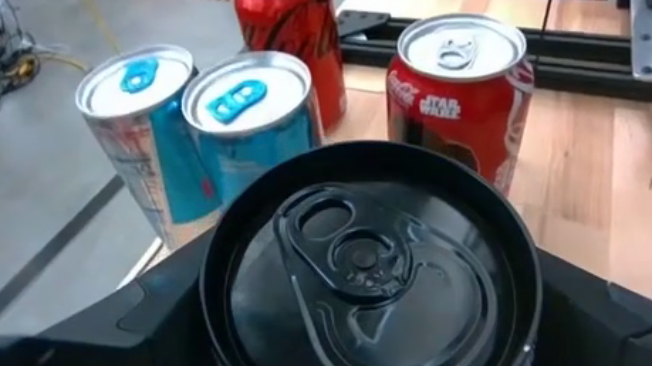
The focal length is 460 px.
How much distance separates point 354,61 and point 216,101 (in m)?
0.340

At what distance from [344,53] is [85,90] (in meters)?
0.337

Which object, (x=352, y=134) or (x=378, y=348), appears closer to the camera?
(x=378, y=348)

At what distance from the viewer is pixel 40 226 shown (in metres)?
1.573

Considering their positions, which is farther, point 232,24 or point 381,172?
point 232,24

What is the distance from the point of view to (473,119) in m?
0.192

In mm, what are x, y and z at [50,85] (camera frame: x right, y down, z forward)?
(-1367, -482, 2213)

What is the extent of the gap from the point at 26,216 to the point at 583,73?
5.867 ft

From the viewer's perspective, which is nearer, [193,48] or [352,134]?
[352,134]

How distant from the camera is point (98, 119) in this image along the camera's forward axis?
0.588 ft

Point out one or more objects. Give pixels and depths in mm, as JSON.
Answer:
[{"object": "red cola can", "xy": [290, 9], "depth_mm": 276}]

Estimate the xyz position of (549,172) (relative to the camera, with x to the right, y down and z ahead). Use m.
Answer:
(0.173, -0.009, 0.360)

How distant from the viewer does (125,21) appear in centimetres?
257.7

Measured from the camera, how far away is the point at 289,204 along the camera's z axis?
85 millimetres

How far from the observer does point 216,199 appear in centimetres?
21.6

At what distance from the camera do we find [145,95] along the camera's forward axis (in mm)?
183

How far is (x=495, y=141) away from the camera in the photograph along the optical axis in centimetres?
20.1

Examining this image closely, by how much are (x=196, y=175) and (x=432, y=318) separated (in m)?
0.152
